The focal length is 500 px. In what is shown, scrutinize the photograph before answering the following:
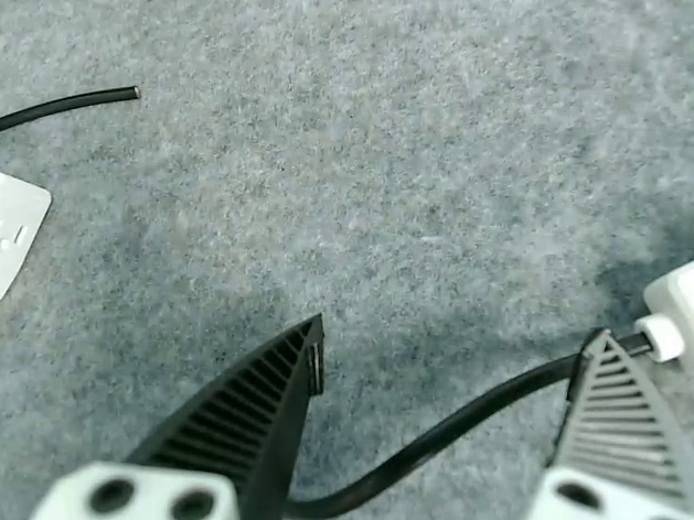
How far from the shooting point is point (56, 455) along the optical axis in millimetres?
168

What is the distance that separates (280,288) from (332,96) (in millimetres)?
75

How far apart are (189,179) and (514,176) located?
118mm

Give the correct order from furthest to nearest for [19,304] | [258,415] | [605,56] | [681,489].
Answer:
[19,304]
[605,56]
[258,415]
[681,489]

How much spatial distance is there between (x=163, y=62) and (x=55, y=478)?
0.16m

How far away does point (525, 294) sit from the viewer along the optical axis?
15.0cm

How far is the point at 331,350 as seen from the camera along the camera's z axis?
0.16 meters

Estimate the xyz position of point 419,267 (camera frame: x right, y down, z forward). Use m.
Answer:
(0.023, 0.002, 0.159)

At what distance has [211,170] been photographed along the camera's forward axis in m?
0.19

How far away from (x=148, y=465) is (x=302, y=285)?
0.09 meters

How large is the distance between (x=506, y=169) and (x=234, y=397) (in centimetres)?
11.3

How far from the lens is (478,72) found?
175mm

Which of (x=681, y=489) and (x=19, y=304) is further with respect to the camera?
(x=19, y=304)

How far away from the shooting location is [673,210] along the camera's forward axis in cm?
14.7

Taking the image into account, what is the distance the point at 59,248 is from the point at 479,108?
166mm

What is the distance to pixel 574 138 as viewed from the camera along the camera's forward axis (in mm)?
160

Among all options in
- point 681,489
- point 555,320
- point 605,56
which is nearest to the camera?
point 681,489

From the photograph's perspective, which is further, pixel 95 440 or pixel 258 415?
pixel 95 440

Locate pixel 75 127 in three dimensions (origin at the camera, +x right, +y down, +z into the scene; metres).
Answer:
(-0.115, -0.056, 0.211)

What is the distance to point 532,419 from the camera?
0.14m

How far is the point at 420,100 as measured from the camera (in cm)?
17.7

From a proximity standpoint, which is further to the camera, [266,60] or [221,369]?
[266,60]

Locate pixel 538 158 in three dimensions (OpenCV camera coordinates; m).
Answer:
(0.062, -0.033, 0.161)
